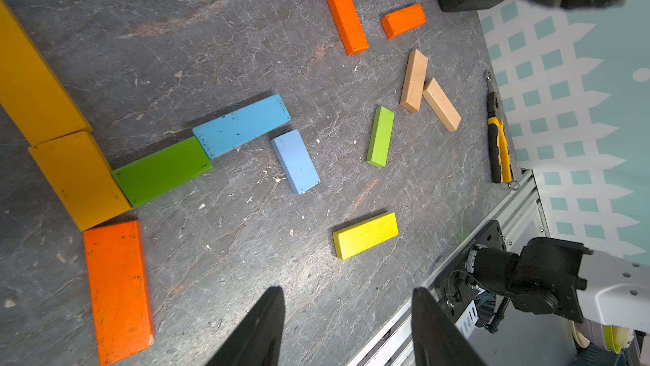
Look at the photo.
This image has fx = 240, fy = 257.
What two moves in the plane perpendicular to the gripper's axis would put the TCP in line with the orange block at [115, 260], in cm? The gripper should go 16.5cm to the left and 4.6cm down.
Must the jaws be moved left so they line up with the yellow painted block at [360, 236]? no
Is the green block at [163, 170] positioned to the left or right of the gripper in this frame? I'd say left.
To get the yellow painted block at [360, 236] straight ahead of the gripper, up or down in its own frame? The gripper should go down.
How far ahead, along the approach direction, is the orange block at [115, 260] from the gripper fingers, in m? It's 0.062m.
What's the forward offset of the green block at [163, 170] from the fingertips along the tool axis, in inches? Looks like 4.2in.
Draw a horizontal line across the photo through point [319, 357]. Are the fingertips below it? No.
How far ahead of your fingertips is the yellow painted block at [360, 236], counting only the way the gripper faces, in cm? Approximately 15.5cm.
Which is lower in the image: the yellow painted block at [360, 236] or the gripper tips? The gripper tips are lower in the image.
